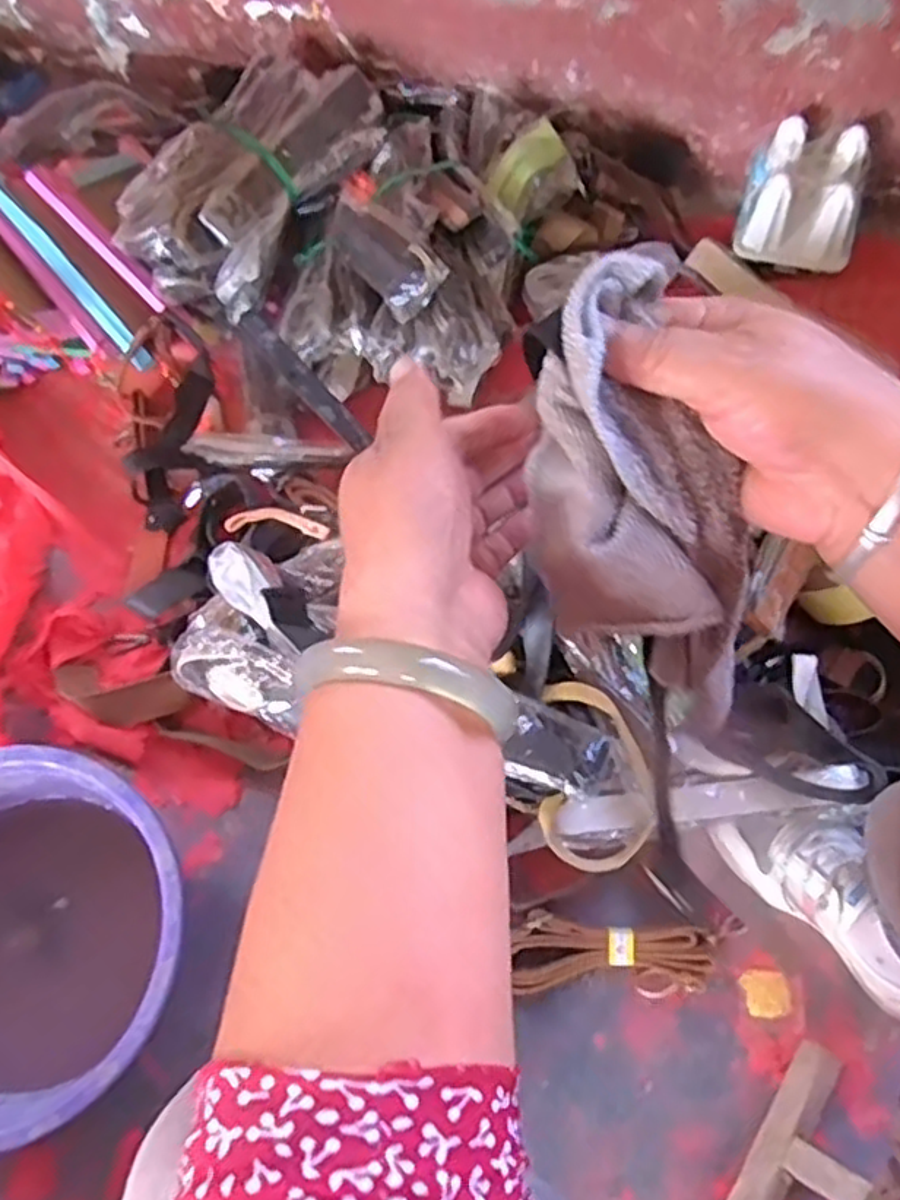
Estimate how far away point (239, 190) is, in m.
0.846
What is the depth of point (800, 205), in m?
0.876
